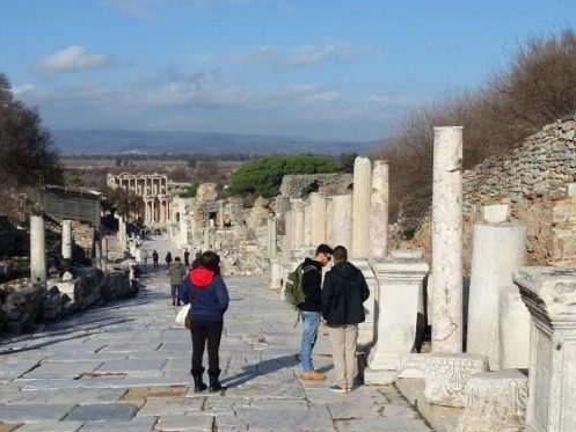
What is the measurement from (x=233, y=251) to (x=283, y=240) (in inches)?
507

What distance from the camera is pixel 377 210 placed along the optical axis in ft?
43.7

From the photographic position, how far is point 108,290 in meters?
26.1

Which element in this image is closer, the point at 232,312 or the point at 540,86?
the point at 232,312

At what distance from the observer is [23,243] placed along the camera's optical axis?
30463 millimetres

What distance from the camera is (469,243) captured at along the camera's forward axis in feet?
68.9

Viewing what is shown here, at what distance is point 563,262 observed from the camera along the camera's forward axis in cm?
1647

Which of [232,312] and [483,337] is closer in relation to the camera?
[483,337]

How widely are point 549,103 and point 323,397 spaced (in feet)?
63.2

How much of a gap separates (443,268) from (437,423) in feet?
7.04

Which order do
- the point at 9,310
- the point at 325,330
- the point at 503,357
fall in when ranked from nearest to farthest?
the point at 503,357, the point at 325,330, the point at 9,310

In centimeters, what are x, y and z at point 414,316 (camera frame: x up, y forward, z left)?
(-108, 844, -135)

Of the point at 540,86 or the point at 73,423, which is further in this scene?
the point at 540,86

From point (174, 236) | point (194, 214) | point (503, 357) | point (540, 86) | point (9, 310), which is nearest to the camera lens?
point (503, 357)

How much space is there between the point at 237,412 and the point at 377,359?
1.90 m

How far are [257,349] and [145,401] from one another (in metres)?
3.55

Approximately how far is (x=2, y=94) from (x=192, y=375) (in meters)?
41.4

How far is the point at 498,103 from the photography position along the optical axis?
26.8 meters

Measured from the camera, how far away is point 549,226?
16696 millimetres

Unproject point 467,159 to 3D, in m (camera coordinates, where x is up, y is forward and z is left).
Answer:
(1.98, 28.18, -6.31)

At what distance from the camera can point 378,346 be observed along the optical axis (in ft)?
28.0

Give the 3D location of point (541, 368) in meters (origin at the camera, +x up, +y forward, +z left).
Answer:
(-0.84, 4.31, -1.38)

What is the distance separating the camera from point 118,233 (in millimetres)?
55993
